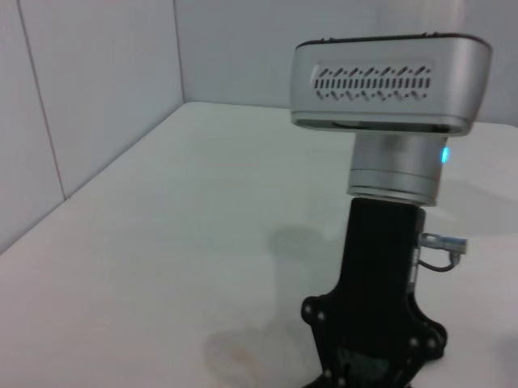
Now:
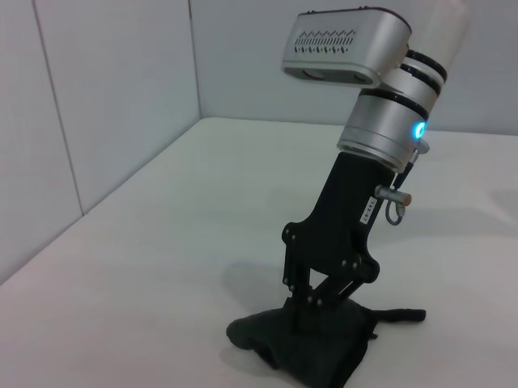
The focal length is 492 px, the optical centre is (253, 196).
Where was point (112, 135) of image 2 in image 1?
[93, 118]
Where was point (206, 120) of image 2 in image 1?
[190, 104]
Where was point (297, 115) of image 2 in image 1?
[280, 99]
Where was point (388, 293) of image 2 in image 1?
hidden
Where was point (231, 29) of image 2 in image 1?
[214, 11]
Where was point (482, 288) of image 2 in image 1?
[457, 271]
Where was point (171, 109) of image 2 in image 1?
[153, 92]
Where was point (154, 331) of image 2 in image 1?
[136, 314]
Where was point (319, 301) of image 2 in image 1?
moved
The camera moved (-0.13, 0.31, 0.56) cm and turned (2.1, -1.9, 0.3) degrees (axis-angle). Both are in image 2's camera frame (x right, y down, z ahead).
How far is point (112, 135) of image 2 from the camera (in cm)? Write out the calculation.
Match in image 1: (93, 118)
Lens distortion: small
Without the rotation = (93, 118) rotated by (-2.1, 1.9, -0.3) degrees = (111, 138)
Parallax in y = 138 - 135 = 3 px, too small to triangulate
Estimated depth ≈ 67.1 cm
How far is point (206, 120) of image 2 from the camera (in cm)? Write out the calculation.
Match in image 1: (190, 104)
Lens distortion: small
Without the rotation = (190, 104) rotated by (-2.1, 1.9, -0.3) degrees = (206, 123)
Parallax in y = 123 - 120 = 3 px, too small to triangulate
Estimated depth ≈ 94.5 cm
